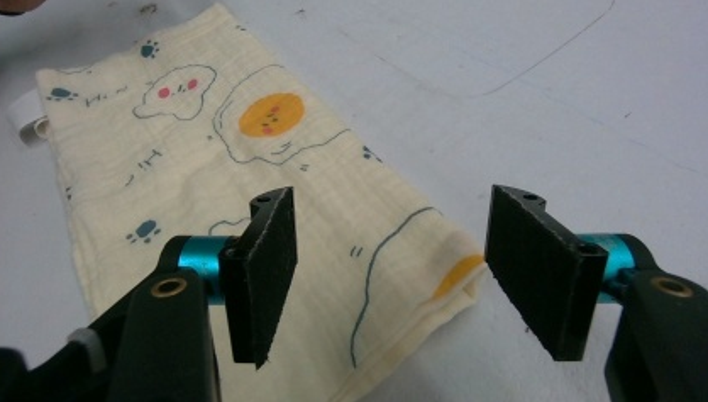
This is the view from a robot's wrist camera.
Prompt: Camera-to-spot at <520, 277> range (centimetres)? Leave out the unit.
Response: 8.1

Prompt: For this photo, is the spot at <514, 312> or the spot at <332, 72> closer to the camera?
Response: spot at <514, 312>

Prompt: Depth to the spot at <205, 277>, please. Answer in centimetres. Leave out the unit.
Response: 7.4

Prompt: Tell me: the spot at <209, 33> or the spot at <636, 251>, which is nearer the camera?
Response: spot at <636, 251>

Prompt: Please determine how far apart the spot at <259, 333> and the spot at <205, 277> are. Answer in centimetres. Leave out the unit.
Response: 1.6

